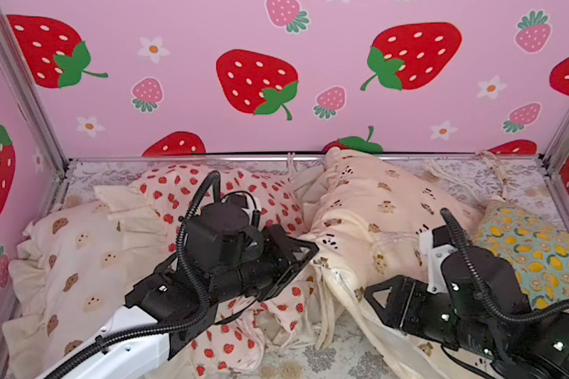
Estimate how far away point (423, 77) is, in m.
1.116
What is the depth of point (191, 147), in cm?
128.1
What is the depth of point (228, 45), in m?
1.064
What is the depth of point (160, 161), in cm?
126.0
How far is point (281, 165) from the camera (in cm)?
123.6
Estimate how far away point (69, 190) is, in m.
1.193
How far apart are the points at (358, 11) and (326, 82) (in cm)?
18.0
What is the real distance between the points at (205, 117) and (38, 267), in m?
0.477
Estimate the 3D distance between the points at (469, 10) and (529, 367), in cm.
73.8
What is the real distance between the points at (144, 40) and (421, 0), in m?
0.544
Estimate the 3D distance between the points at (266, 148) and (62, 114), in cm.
47.2
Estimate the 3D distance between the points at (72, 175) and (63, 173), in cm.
4.2
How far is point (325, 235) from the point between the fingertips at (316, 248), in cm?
4.7
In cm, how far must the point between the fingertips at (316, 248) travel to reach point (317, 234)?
5.1
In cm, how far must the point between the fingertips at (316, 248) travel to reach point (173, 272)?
23.1
